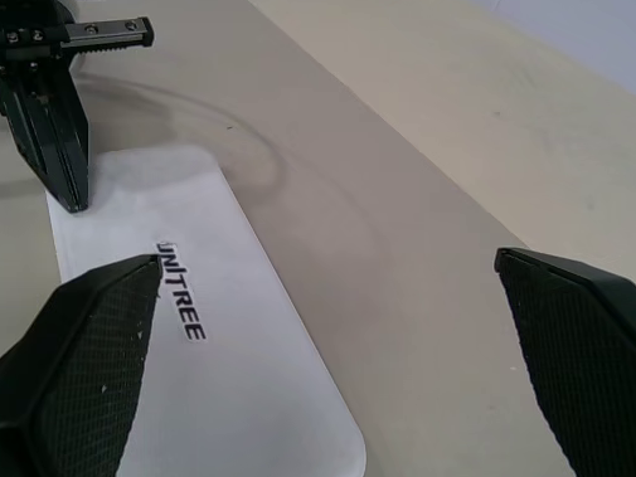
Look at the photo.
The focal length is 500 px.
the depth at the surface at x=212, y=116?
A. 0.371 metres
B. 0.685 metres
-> A. 0.371 metres
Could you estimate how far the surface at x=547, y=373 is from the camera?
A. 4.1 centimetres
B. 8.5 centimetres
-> B. 8.5 centimetres
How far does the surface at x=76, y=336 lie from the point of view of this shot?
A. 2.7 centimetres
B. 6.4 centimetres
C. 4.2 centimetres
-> B. 6.4 centimetres
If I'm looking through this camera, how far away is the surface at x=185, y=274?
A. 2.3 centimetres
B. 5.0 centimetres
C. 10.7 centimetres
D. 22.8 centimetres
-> D. 22.8 centimetres
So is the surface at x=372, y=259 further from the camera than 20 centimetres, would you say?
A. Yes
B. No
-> A. Yes
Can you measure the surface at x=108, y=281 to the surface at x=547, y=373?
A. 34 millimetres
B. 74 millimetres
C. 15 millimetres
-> B. 74 millimetres
